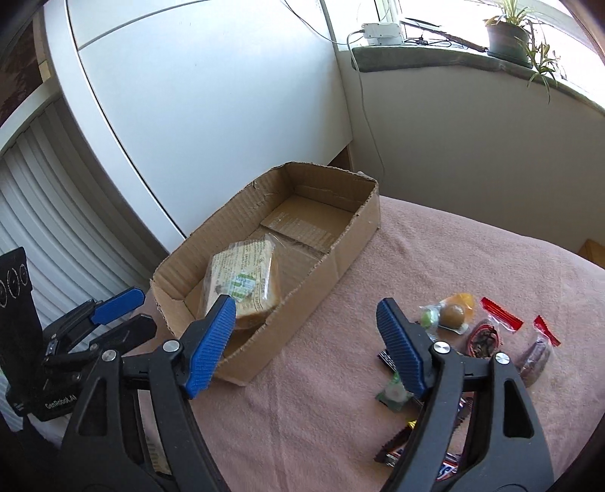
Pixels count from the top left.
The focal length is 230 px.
Is the small snacks near <454, 314> farther from the camera than pixel <406, 244>, or is it the other way around?
pixel <406, 244>
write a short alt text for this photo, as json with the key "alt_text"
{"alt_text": "black and blue gripper over a pink cloth with an open cardboard box and small wrapped items"}
Pixel <278, 240> is how far from the small snacks near <454, 314> (inches)? Number only.
9.1
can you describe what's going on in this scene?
black gripper fingers with blue pads reach over a surface covered in a pink cloth. an open cardboard box holds a clear-wrapped package, and a bunch of small wrapped items lies loose to the right. behind it there's a white panel, a wall and a windowsill with a potted plant.
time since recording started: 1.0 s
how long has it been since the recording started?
1.0 s
How far away does pixel <103, 228> sit from the point where this was shot (inches)? Number only.
13.1
Say the depth of pixel <325, 393>. In inches, please. Number only.
6.8
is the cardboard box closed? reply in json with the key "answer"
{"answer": "no"}
